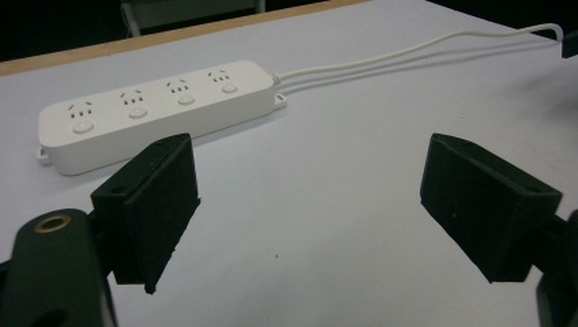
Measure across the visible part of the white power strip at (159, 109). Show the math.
True size ≈ 20.2 cm
Edge pixels: (40, 147), (270, 75)
Apparent size = √((270 − 40)² + (147 − 75)²) = 241 px
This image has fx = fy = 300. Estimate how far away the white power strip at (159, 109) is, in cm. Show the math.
Distance = focal length × true size ÷ apparent size = 300 × 20.2 ÷ 241 = 25.1 cm
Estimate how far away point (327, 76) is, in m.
0.37
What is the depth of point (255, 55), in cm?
40.9
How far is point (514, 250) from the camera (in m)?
0.07
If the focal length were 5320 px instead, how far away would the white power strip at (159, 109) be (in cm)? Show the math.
Distance = focal length × true size ÷ apparent size = 5320 × 20.2 ÷ 241 = 445.9 cm
